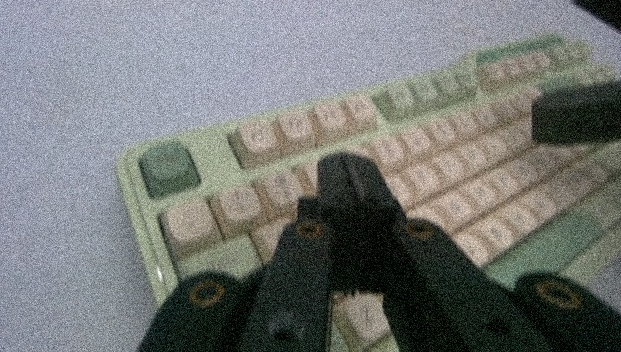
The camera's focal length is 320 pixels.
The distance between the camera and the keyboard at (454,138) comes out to 7 inches.
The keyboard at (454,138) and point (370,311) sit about 4 inches from each other.
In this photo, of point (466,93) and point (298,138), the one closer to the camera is point (298,138).
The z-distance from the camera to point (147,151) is 5 inches.
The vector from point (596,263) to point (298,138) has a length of 6 inches.
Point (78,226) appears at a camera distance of 5 inches.
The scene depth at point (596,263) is 6 inches.
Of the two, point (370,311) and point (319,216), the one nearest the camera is point (319,216).
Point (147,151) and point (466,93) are 7 inches apart.
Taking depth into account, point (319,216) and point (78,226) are 5 inches apart.
